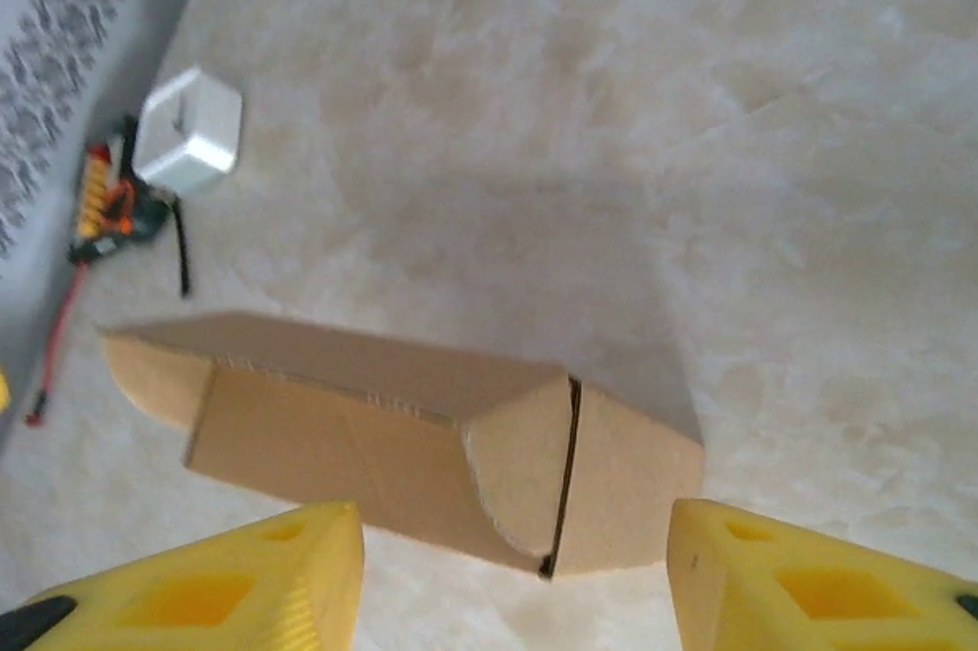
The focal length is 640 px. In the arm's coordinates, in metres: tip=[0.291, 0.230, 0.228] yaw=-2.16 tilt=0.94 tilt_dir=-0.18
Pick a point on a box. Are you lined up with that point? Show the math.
Box: pixel (399, 438)
Where the gripper would land, going straight down: (757, 540)
Offset right in the picture ≈ -0.073 m
Offset up in the picture ≈ 0.028 m
Picture right, in the arm's axes = (cos(yaw), sin(yaw)) = (cos(-2.16), sin(-2.16)) = (-0.556, -0.831)
Picture up, in the arm's axes = (-sin(yaw), cos(yaw)) = (0.831, -0.556)
Move = offset right * picture right + offset up * picture up = -0.073 * (-0.556, -0.831) + 0.028 * (0.831, -0.556) = (0.064, 0.045) m
Target = tip + move = (0.291, 0.230) + (0.064, 0.045) = (0.355, 0.275) m
Distance to move = sqrt(0.064^2 + 0.045^2) = 0.078 m
Lined up (within 0.02 m)? 0.078 >= 0.02, so no
